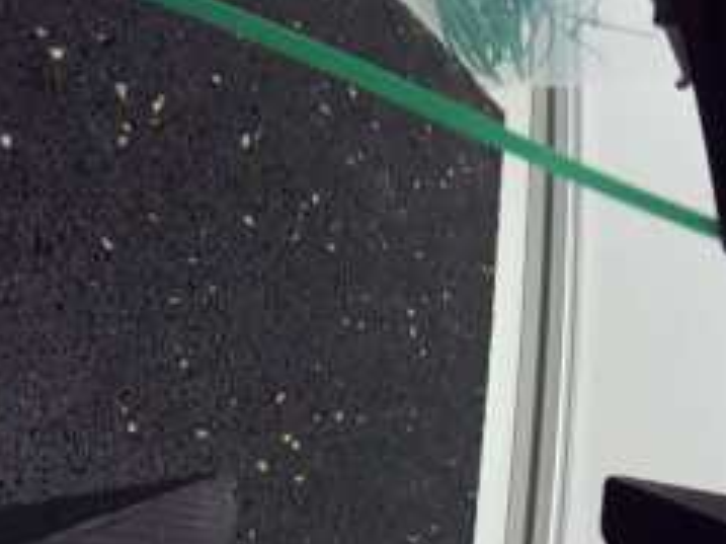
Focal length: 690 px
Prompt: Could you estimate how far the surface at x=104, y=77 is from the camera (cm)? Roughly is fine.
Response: Approx. 24cm

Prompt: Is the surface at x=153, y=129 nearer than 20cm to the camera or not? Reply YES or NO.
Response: NO

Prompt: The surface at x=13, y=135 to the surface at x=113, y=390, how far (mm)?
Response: Approx. 97mm

